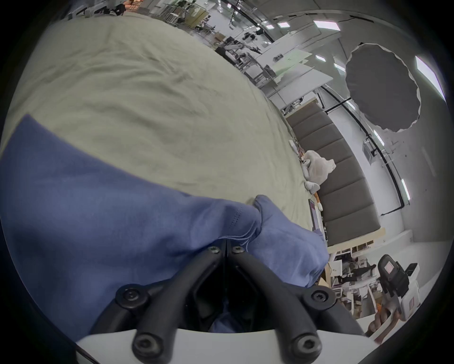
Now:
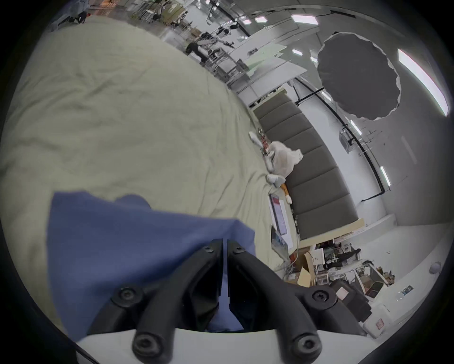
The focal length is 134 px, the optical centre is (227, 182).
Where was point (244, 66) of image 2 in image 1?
[271, 72]
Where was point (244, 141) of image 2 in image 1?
[288, 148]
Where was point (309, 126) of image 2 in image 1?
[340, 137]
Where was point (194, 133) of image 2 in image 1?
[259, 138]
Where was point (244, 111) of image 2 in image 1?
[281, 119]
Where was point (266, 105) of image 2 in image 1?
[299, 113]
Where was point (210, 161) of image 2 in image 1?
[273, 164]
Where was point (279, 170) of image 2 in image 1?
[314, 178]
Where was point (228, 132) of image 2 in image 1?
[277, 139]
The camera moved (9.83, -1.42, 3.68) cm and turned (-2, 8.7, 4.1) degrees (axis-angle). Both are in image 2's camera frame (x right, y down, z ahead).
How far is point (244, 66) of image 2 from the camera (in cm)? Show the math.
Match in image 1: (271, 72)
Lens distortion: too large to triangulate
Estimated depth ~ 265.0 cm
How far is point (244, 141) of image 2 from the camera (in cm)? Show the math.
Match in image 1: (288, 148)
Lens distortion: too large to triangulate
Estimated depth ~ 53.1 cm
